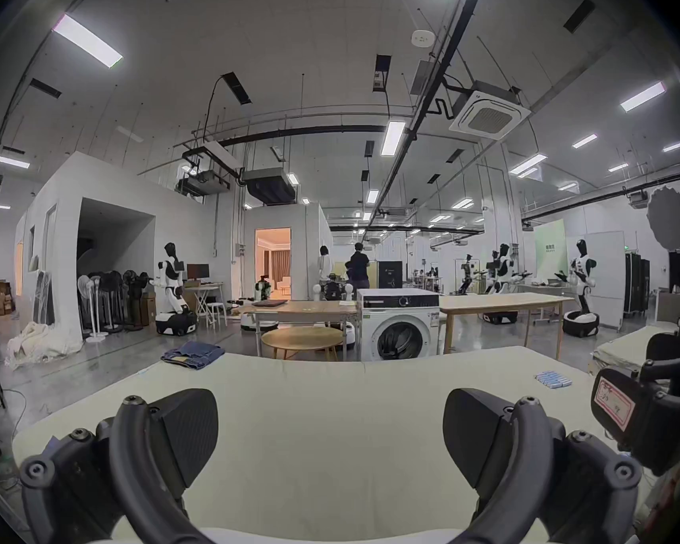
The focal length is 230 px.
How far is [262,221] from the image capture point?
644.3 centimetres

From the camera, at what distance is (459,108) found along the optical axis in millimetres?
2493

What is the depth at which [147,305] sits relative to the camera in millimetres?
3388

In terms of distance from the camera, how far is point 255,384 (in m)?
0.76

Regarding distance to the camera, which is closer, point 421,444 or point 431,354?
point 421,444

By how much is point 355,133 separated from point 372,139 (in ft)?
2.04

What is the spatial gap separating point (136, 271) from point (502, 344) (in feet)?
23.34

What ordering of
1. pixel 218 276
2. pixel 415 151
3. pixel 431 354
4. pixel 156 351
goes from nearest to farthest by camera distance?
pixel 431 354
pixel 156 351
pixel 218 276
pixel 415 151

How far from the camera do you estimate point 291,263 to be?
6478 millimetres

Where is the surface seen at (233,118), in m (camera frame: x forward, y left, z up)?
(4.753, 2.781, 4.205)

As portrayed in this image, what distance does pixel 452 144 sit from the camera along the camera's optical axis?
620.8cm

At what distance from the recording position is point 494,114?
7.453 ft

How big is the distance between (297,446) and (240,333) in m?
3.50

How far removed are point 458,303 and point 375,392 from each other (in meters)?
1.39

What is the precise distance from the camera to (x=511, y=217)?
5467mm

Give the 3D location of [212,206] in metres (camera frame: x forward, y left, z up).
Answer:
(5.671, 3.618, 1.938)

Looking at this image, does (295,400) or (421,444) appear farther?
(295,400)

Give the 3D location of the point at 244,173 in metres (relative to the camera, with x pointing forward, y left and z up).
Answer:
(4.969, 2.328, 2.485)

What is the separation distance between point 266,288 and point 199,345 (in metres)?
2.71

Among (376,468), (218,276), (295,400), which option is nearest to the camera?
(376,468)

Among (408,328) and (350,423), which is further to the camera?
(408,328)

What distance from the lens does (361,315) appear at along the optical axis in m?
1.55

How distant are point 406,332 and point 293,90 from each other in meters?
5.53
